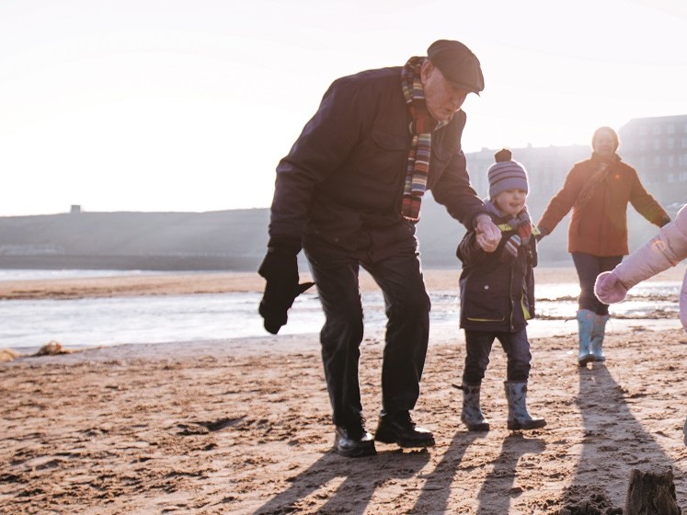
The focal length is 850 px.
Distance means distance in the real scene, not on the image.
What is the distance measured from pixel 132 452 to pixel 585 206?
13.0ft

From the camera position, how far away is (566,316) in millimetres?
12165

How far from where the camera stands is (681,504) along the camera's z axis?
9.56 ft

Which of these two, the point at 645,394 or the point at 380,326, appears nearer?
the point at 645,394

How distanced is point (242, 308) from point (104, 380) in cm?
974

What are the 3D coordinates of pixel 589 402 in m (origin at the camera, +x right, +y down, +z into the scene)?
(1.48, 0.87, 5.11)

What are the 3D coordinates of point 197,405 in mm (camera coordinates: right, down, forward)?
(-977, 987, 5722)

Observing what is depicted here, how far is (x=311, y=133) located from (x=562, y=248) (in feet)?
198

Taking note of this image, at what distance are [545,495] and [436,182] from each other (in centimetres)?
170

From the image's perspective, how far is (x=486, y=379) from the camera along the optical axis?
6.22 metres

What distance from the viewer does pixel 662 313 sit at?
40.6 ft

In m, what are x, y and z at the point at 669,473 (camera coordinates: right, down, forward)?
(0.91, 0.60, 2.36)

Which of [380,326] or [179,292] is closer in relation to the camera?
[380,326]

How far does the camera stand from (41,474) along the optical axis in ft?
13.2

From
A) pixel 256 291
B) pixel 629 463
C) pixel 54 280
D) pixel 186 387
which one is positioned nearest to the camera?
pixel 629 463

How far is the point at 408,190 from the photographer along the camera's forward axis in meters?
3.85

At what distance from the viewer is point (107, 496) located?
360 centimetres

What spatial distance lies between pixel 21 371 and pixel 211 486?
17.4 ft

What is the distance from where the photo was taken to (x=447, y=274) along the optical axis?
111 feet

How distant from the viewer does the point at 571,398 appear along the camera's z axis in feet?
17.3

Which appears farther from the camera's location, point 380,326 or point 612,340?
point 380,326

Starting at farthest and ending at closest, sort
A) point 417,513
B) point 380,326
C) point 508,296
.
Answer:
point 380,326 > point 508,296 > point 417,513

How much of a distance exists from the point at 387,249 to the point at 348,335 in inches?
17.1
